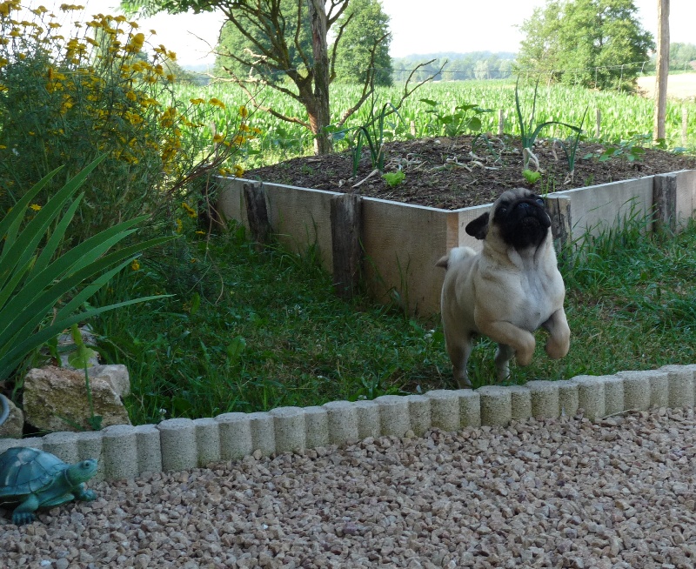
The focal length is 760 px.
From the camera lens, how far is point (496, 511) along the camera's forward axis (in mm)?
2910

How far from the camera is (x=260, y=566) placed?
102 inches

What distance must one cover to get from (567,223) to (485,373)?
80.9 inches

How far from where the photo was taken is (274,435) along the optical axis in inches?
136

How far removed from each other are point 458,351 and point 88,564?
2.14m

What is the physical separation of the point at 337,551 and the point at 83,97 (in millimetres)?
3024

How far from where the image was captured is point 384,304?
18.8 feet

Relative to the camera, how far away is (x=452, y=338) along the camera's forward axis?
4051mm

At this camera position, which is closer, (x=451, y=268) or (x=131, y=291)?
(x=451, y=268)

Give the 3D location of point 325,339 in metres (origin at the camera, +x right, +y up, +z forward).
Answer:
(-0.14, -0.35, 4.90)

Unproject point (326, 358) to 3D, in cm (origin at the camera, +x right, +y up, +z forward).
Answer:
(-13, -45, 458)

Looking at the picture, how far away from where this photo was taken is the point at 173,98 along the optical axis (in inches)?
193

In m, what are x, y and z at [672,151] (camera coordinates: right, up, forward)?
(3.86, 1.58, 9.09)

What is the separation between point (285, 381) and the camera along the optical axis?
13.9 feet

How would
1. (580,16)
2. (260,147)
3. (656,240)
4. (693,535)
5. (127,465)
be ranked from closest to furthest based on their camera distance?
(693,535) < (127,465) < (656,240) < (260,147) < (580,16)

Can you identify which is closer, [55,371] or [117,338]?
[55,371]

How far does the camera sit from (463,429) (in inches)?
145

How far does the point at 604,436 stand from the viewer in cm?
362

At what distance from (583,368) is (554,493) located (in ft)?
4.14

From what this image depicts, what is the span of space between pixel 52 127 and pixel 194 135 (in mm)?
1261

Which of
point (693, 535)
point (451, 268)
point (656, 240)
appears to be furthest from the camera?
point (656, 240)

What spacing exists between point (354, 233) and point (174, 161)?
144cm

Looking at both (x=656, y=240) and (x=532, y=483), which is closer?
(x=532, y=483)
